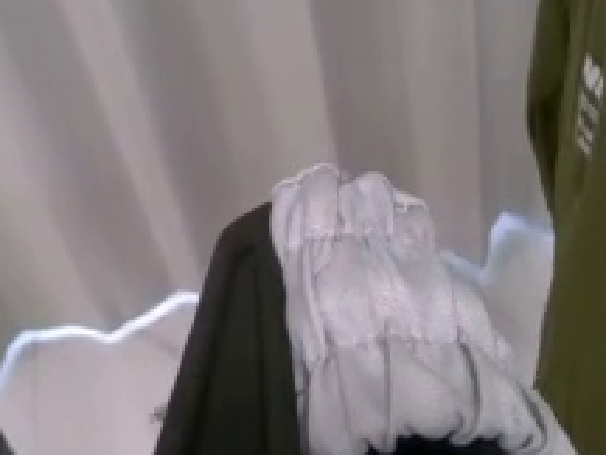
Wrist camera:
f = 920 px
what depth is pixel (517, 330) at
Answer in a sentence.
That's 137 centimetres.
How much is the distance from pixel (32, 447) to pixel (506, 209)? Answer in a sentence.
It comes to 81 centimetres.
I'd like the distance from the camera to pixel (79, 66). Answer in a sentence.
I'd estimate 117 centimetres.
